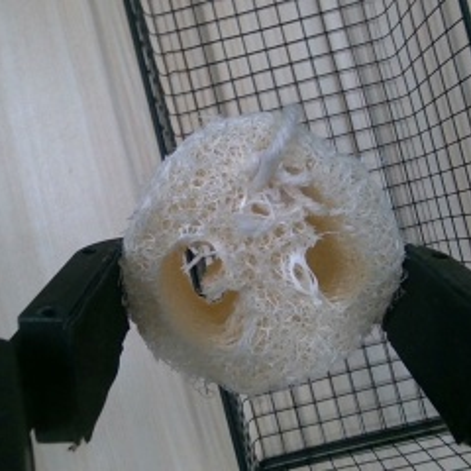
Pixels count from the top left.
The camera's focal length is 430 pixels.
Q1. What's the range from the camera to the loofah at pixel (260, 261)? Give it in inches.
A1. 3.0 in

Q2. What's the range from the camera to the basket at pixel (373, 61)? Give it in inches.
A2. 10.4 in

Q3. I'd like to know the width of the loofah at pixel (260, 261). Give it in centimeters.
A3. 4.8 cm

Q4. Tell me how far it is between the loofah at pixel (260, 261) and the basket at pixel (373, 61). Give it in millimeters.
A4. 238 mm

